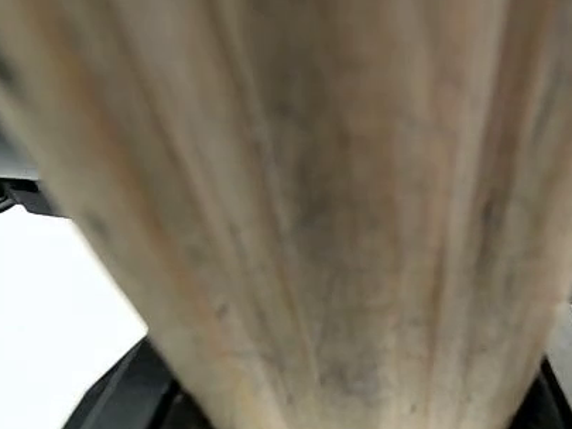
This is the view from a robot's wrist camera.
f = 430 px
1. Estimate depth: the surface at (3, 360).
~361 mm.
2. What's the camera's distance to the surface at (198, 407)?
~69 mm.
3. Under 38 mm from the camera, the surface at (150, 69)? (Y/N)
N.
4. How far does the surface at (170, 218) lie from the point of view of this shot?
~54 mm.
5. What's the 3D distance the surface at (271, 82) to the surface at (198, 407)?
~50 mm.
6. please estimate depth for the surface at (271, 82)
~55 mm.
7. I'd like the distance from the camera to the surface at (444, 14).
~47 mm.
